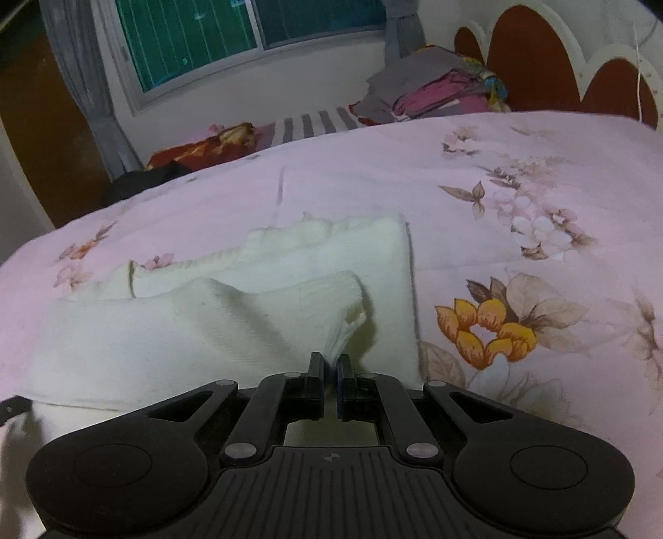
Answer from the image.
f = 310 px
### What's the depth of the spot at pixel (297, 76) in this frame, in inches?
Around 58.3 in.

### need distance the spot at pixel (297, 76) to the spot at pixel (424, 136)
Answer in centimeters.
Around 152.2 cm.

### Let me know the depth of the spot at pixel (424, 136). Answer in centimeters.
Around 38.3 cm.

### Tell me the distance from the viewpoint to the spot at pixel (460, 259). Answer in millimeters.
Around 222 mm.

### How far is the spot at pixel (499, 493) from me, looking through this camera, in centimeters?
Around 4.0 cm.

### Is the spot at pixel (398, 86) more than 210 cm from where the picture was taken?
No.

